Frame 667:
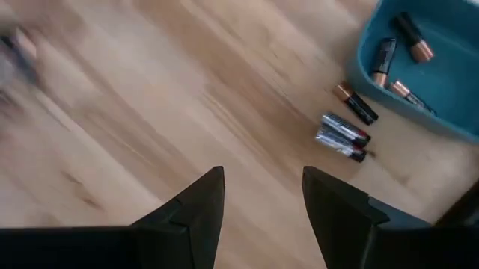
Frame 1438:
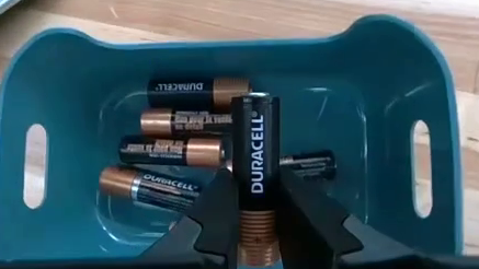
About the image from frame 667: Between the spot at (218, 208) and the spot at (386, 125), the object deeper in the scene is the spot at (386, 125).
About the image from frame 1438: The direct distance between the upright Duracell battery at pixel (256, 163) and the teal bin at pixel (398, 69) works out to 2.8 in.
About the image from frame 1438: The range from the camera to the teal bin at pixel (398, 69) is 5.1 in.
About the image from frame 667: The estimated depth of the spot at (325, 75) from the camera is 9.3 in.
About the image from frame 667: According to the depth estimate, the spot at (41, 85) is 9.9 in from the camera.
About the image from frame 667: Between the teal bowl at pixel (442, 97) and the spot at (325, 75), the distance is 4.2 in.
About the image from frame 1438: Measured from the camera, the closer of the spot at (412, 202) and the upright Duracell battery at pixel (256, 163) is the upright Duracell battery at pixel (256, 163).
